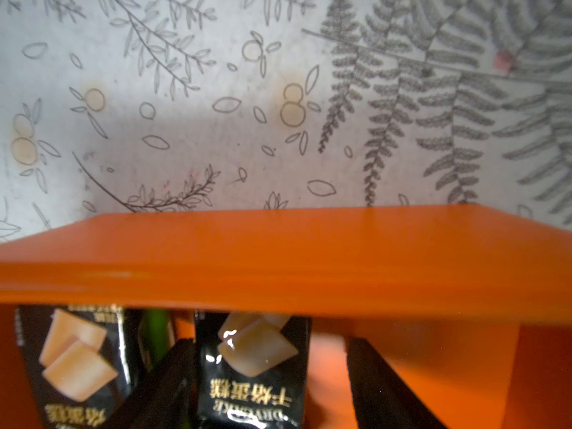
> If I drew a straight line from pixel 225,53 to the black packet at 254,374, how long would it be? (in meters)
0.108 meters.
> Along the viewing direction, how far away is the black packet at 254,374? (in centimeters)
8.7 centimeters.
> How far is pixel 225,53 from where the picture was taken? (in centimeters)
8.3 centimeters.
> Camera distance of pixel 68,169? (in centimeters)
9.7 centimeters.
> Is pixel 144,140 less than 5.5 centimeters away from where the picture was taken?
No.
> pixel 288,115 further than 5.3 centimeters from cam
Yes.
